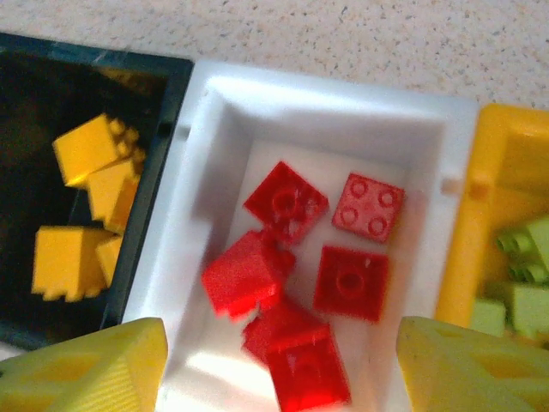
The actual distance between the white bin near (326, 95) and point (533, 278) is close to 13.1 cm.
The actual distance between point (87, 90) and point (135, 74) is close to 6.9 cm.
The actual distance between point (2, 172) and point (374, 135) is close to 20.5 cm.
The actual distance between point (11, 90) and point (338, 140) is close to 18.2 cm.
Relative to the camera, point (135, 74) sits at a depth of 16.1 cm.
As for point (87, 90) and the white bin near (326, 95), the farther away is point (87, 90).
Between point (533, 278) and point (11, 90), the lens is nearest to point (533, 278).
